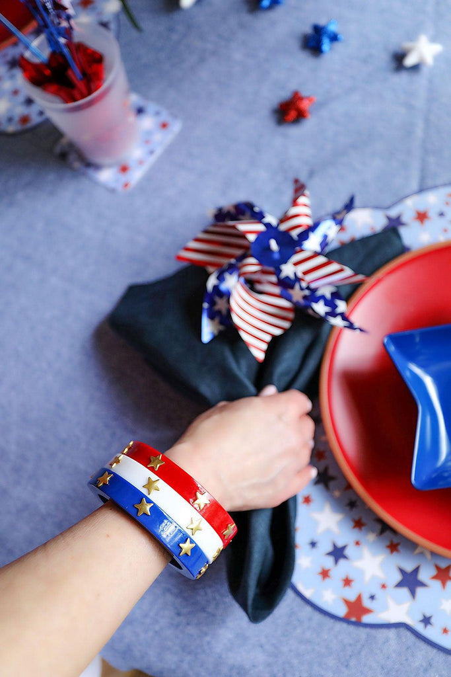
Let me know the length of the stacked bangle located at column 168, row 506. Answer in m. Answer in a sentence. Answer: It's about 0.080 m long.
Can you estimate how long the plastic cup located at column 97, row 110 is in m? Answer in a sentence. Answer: I'd say 0.107 m.
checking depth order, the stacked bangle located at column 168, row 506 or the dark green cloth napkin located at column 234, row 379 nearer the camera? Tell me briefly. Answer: The stacked bangle.
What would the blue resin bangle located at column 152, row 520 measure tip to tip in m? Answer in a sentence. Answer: I'd put the blue resin bangle located at column 152, row 520 at 0.082 m.
